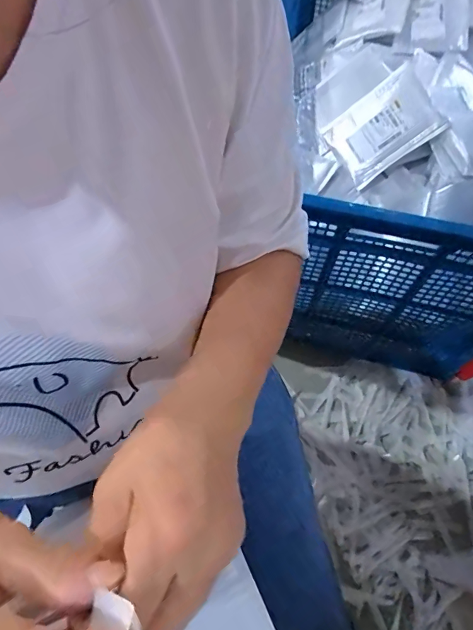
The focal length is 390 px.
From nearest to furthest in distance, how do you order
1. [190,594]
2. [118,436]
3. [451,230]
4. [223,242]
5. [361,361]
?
1. [190,594]
2. [223,242]
3. [118,436]
4. [451,230]
5. [361,361]

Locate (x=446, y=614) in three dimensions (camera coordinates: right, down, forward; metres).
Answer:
(0.427, 0.611, 0.797)

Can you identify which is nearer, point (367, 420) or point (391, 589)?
point (391, 589)

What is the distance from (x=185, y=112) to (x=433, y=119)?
31.66 inches

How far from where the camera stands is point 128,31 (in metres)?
0.178

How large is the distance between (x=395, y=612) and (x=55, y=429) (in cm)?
88.6

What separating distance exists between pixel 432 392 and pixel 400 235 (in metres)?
0.574

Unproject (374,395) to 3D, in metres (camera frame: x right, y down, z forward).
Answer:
(0.362, 0.213, 1.027)

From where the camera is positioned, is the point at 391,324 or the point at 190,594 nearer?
the point at 190,594

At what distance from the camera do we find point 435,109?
806 mm

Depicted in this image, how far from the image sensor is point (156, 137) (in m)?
0.202

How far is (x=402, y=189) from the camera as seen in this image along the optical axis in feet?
2.834

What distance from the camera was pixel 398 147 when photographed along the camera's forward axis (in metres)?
0.836

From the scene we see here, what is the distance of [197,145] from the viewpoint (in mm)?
216

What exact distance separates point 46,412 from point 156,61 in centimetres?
22.9

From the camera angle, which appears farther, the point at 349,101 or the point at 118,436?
the point at 349,101

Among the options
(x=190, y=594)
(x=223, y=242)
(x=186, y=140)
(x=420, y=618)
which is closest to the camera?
(x=190, y=594)

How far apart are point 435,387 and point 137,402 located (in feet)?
3.066

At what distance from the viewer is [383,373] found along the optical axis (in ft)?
3.416

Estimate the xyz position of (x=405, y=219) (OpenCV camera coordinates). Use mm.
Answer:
(265, -150, 614)

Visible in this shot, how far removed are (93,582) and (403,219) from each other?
614 millimetres

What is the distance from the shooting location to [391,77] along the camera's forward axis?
0.843 metres

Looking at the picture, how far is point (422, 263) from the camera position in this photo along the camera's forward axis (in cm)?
69.0
